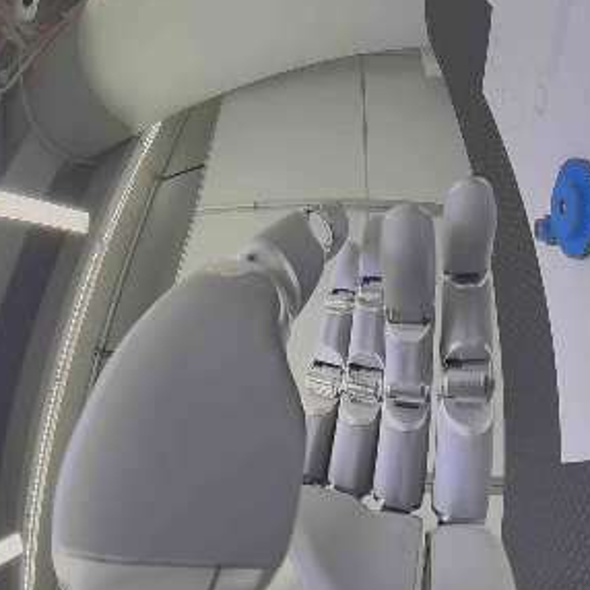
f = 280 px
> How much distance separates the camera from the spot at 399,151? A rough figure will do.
Roughly 124 cm from the viewpoint.
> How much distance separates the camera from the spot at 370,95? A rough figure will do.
Roughly 141 cm from the viewpoint.
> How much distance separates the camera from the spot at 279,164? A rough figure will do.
Roughly 136 cm from the viewpoint.
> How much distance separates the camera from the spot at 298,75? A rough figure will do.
Roughly 160 cm from the viewpoint.
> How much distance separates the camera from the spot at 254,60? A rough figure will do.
Roughly 123 cm from the viewpoint.
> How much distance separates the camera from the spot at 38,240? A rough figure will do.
Roughly 122 cm from the viewpoint.
